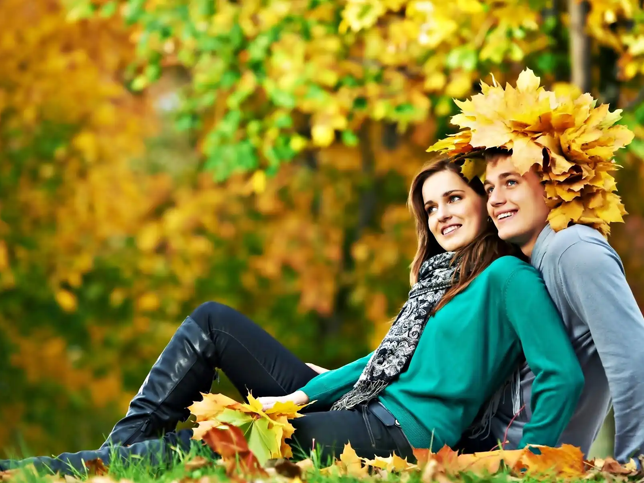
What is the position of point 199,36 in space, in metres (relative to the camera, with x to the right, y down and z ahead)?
(-0.90, -1.50, 12.45)

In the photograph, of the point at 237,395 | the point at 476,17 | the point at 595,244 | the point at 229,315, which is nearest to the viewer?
the point at 595,244

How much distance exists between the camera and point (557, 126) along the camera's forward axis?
6166 mm

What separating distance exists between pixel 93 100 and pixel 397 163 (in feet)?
11.2

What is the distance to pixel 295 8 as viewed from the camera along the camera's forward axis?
1237cm

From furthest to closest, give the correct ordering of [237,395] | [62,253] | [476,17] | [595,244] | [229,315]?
[237,395] > [62,253] > [476,17] > [229,315] > [595,244]

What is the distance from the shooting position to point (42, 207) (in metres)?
17.0

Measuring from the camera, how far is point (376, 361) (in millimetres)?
6405

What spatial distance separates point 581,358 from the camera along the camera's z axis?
597 centimetres

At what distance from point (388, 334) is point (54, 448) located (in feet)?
45.6

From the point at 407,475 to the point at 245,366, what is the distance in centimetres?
200

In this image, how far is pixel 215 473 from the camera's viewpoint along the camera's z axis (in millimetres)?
5280

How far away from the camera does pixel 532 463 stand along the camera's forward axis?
5366 millimetres

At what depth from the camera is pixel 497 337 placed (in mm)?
5914

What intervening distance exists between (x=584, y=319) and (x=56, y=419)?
13849 millimetres

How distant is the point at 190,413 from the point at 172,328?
12.9 metres

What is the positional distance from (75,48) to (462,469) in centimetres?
1329

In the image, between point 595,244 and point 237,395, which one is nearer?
point 595,244

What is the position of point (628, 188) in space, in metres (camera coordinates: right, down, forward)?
(3.34, -0.57, 18.55)

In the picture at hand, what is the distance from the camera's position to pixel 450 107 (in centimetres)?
1247

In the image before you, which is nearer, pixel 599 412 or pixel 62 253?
pixel 599 412

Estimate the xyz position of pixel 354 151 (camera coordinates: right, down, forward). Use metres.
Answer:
(0.36, -1.01, 19.14)

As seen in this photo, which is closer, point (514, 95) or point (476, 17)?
point (514, 95)
